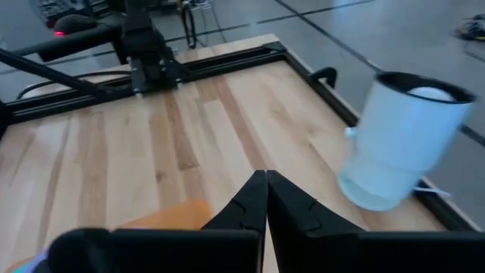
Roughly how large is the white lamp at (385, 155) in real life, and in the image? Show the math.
Real span ≈ 20.8 cm
Edges: (358, 204), (430, 79)
Apparent span = sqrt((430 - 358)^2 + (204 - 79)^2) = 144 px
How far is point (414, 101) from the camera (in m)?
0.268
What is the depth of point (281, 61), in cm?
72.6
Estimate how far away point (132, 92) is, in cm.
63.5
